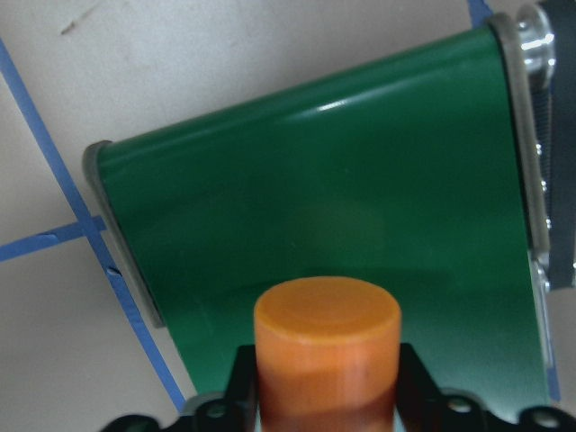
[request] How far away from the viewer does the spot at pixel 166,220 sit (centimeters)?
[reply] Looks like 16.7 cm.
[request] Is the spot at pixel 500,82 farther from the camera than the spot at pixel 234,410, or is it the other way around?
[reply] The spot at pixel 500,82.
[request] Pick the farther one: the spot at pixel 543,125 or the spot at pixel 377,391.
[reply] The more distant is the spot at pixel 543,125.
[request] Is it the spot at pixel 412,329 or the spot at pixel 34,276 that's closer to the camera?
[reply] That's the spot at pixel 412,329.
[request] Give the 3D distance separating the spot at pixel 500,82 and the spot at pixel 34,276. I need it in centimeters.
[reply] 29.7 cm or so.
